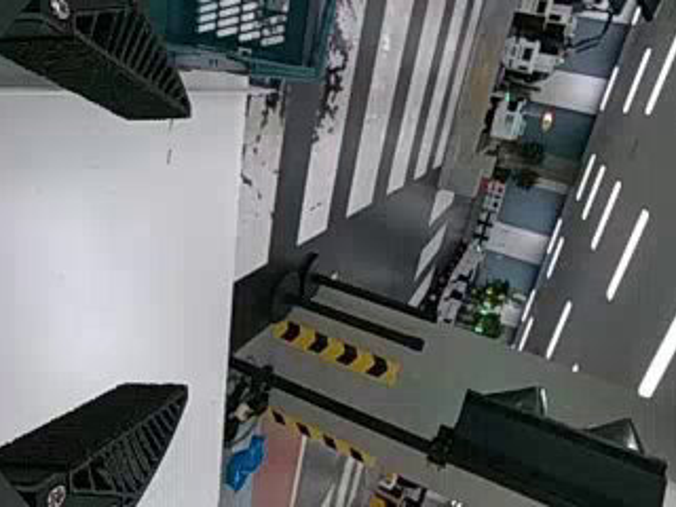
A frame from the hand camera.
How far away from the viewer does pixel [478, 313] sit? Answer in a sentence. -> From where the picture was taken, pixel [478, 313] is about 434.3 inches away.
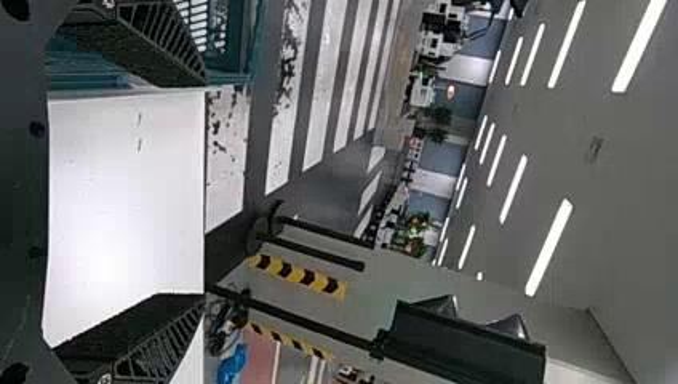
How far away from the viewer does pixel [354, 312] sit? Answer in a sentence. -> From where the picture was taken, pixel [354, 312] is about 102.0 inches away.
